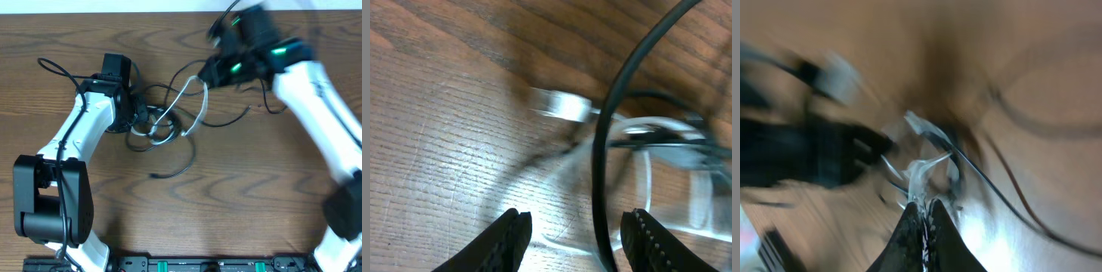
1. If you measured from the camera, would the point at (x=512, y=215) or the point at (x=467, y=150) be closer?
point at (x=512, y=215)
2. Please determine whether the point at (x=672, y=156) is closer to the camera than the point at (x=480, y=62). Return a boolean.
False
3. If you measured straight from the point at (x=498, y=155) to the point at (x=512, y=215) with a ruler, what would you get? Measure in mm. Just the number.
64
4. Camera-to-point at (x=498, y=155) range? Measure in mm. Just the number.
148
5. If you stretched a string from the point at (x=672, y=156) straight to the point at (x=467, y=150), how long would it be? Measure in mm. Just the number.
128
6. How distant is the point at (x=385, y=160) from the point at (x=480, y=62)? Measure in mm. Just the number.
76
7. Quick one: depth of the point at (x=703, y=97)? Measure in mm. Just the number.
146
